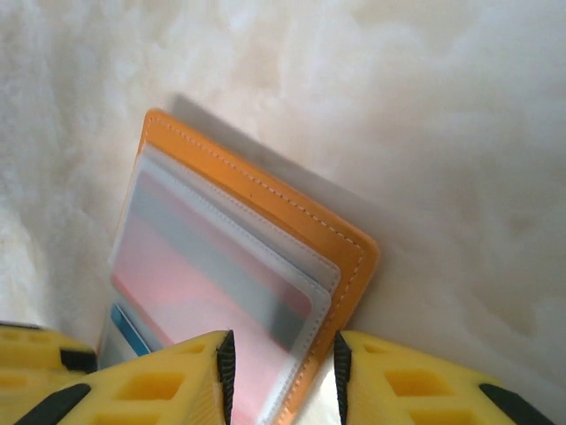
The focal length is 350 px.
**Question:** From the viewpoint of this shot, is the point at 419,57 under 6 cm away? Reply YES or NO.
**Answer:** NO

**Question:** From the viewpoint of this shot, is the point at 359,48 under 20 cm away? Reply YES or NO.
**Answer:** YES

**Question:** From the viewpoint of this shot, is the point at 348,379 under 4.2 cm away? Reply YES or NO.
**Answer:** NO

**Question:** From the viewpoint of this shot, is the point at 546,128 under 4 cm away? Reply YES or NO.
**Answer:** NO

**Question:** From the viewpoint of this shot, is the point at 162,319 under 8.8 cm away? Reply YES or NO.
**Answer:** NO

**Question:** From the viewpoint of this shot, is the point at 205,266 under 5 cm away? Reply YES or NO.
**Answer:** NO

